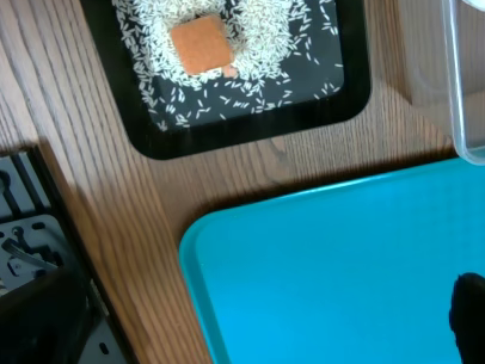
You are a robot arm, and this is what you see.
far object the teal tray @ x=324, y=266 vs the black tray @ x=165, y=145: the teal tray
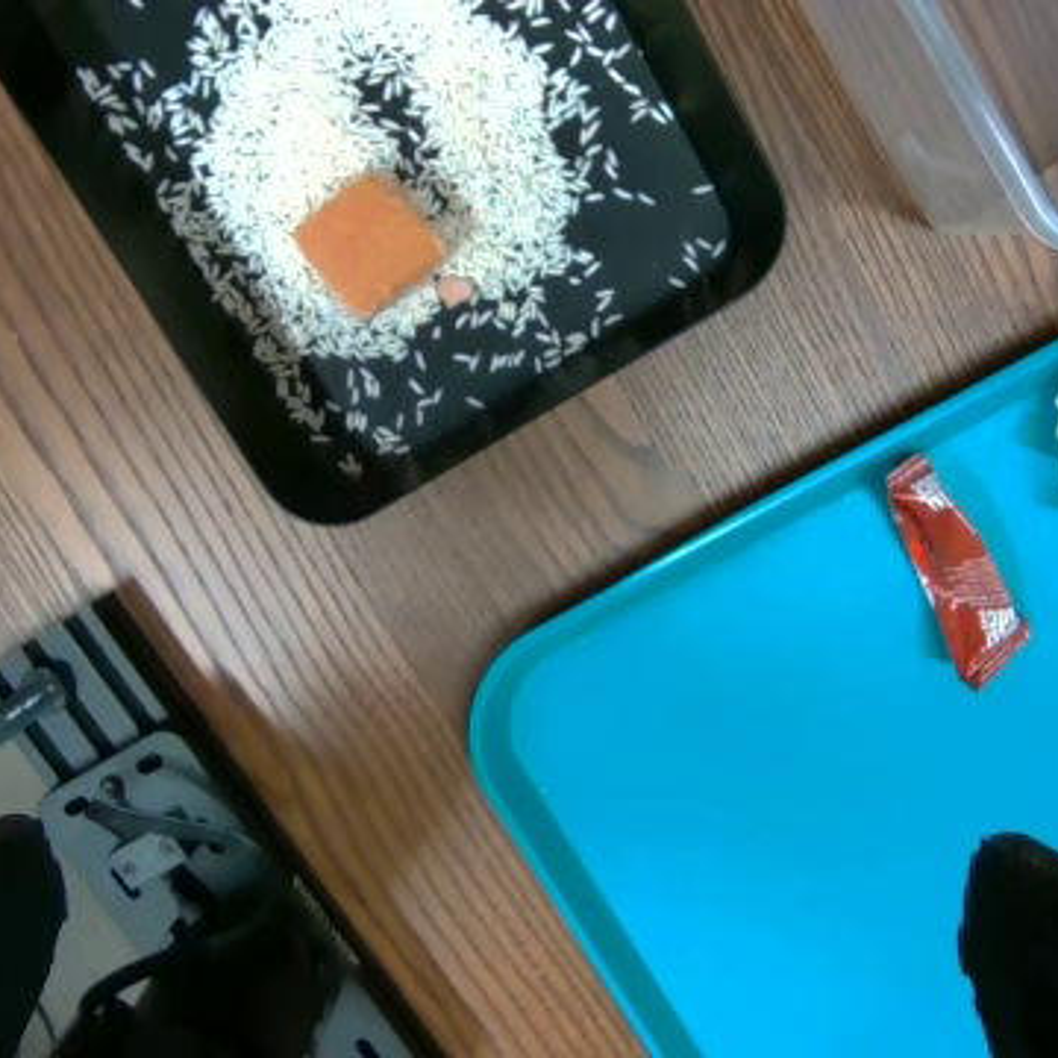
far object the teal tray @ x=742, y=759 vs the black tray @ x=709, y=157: the teal tray
